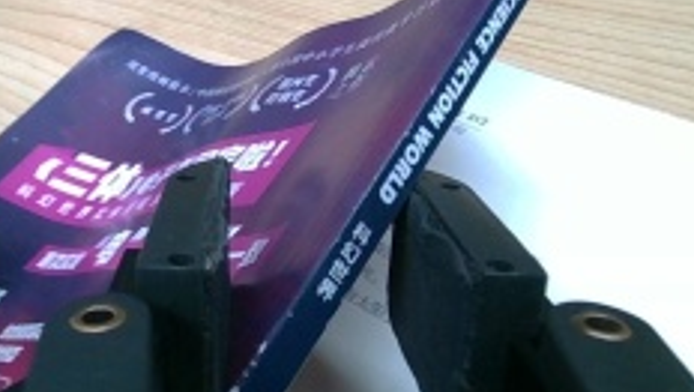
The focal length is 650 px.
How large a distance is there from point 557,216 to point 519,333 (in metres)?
0.07

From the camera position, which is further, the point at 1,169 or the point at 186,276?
the point at 1,169

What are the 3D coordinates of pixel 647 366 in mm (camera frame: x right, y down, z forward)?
(29, 17, 68)

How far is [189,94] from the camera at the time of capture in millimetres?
217

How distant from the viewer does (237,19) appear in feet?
0.83

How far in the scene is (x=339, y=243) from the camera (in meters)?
0.09

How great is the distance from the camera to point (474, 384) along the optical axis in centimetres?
7.9

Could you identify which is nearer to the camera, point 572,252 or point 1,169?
point 572,252

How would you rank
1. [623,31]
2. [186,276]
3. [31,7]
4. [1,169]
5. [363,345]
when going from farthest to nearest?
[31,7] → [623,31] → [1,169] → [363,345] → [186,276]

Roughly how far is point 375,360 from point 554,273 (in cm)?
4.0

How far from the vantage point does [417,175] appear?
0.09 m

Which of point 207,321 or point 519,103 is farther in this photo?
point 519,103

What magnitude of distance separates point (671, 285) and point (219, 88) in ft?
0.47

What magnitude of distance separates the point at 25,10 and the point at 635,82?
243 mm

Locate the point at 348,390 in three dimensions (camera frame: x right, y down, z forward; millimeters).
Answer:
(0, 37, 126)

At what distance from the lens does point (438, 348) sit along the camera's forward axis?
0.282ft

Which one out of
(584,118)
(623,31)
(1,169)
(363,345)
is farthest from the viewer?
(623,31)

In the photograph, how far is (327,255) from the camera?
84 millimetres

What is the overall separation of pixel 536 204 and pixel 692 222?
3.0 centimetres

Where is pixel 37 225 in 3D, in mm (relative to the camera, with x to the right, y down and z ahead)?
(-94, 9, 187)

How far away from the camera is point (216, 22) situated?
9.98 inches

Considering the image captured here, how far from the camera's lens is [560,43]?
0.23 meters

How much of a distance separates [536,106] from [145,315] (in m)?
0.12
